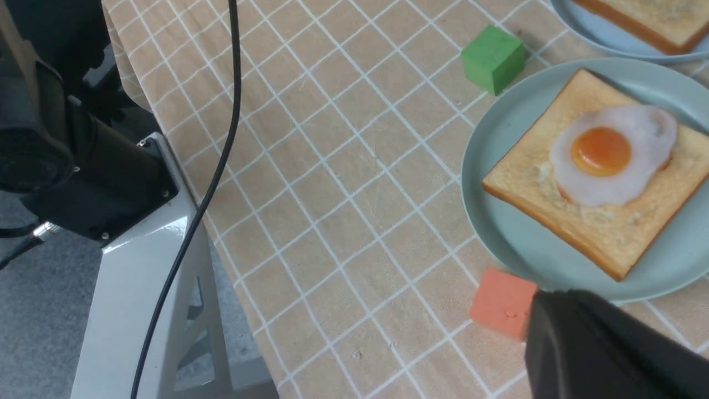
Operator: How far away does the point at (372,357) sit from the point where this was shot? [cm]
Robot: 37.6 cm
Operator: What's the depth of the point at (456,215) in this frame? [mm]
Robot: 395 mm
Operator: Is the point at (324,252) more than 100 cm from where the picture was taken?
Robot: no
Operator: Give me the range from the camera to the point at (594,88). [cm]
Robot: 37.5 cm
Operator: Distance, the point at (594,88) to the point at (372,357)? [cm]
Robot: 25.9 cm
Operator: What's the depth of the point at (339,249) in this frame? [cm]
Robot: 41.8 cm
